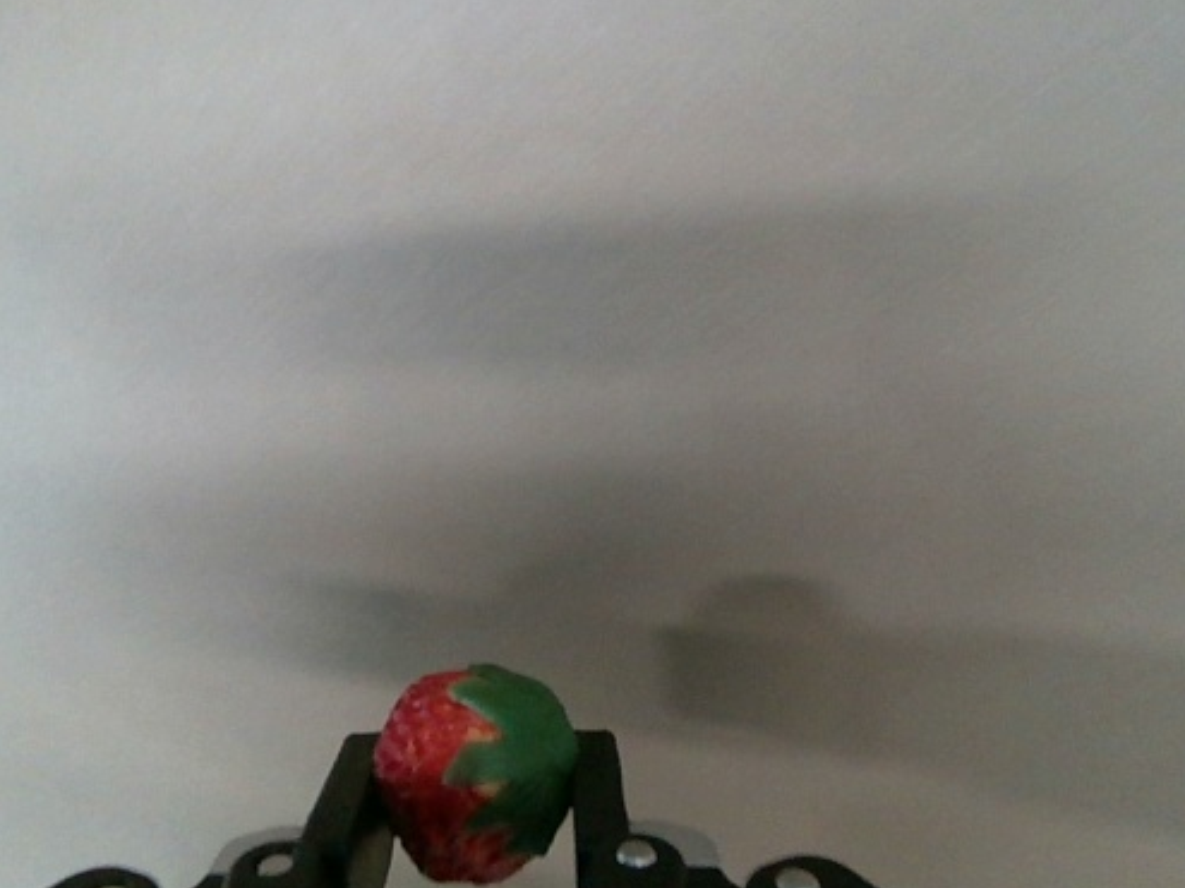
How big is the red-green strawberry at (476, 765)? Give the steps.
Physical size: about 3.2 cm
Opposite edges: (476, 666), (476, 882)
Size in the image = 882 - 666 = 216 px
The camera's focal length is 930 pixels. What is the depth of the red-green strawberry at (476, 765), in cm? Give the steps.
Depth = focal length * physical size / size in the image = 930 * 3.2 / 216 = 13.8 cm
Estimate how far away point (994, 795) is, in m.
0.179
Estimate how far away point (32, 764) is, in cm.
34.4
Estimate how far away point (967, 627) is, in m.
0.171
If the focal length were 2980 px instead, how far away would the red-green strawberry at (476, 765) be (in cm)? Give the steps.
Depth = focal length * physical size / size in the image = 2980 * 3.2 / 216 = 44.1 cm
